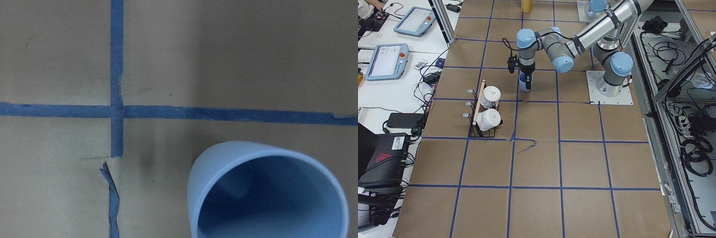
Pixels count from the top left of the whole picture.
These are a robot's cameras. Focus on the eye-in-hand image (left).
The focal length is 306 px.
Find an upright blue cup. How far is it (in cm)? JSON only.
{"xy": [268, 212], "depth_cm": 22.7}
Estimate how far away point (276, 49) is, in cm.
24.1
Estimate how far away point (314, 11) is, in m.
0.237
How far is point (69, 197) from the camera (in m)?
0.261
